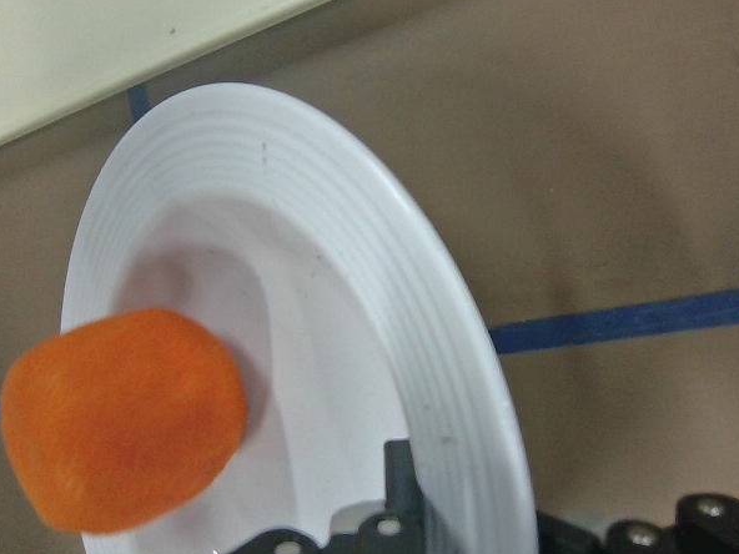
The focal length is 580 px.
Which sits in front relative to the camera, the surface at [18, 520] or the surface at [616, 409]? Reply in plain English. The surface at [616, 409] is closer to the camera.
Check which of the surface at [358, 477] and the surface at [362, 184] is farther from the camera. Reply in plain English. The surface at [358, 477] is deeper.
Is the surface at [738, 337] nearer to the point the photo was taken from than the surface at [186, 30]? Yes.
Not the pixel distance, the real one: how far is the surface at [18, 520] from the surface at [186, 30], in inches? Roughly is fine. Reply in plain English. I get 10 inches.
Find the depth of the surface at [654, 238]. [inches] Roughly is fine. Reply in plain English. 7 inches or so.
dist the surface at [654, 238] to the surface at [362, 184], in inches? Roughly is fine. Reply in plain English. About 4 inches.
